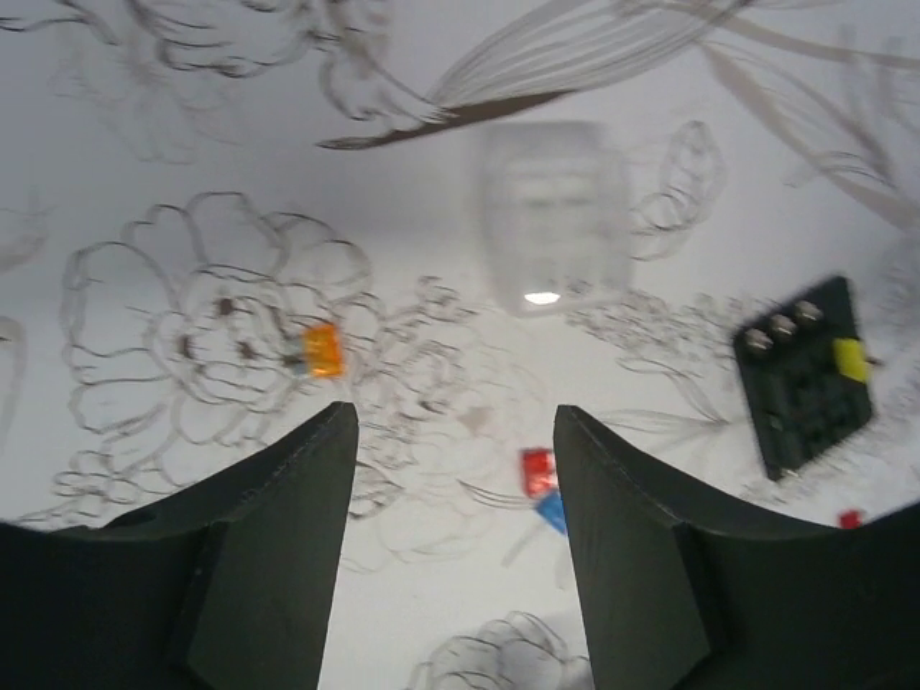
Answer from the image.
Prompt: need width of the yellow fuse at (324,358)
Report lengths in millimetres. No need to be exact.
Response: 13

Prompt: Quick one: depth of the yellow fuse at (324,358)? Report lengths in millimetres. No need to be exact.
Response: 210

